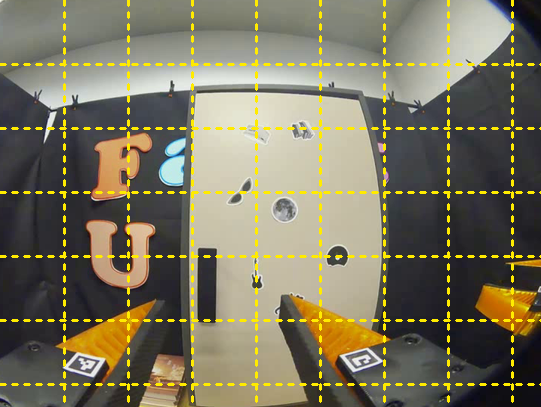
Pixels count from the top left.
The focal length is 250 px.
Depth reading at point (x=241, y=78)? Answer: 1.48 m
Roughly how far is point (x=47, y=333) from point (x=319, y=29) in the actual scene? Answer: 2.94 m
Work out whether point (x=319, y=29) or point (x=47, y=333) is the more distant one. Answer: point (x=319, y=29)
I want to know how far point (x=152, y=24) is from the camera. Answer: 1.29 m
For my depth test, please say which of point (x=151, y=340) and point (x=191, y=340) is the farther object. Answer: point (x=191, y=340)
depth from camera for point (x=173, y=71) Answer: 1.38 m
